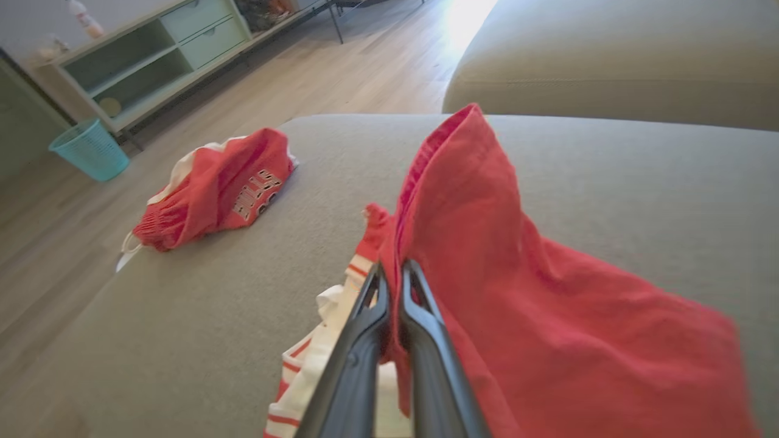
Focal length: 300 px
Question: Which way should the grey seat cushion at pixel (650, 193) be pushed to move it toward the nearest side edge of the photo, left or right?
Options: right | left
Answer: right

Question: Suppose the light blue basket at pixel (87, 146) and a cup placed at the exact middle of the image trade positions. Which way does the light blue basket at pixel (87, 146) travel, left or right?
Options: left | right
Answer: right

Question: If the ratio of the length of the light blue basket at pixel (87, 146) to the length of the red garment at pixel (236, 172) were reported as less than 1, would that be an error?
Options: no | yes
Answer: yes

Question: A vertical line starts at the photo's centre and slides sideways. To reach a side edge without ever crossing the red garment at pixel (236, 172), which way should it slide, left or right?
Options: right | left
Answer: right

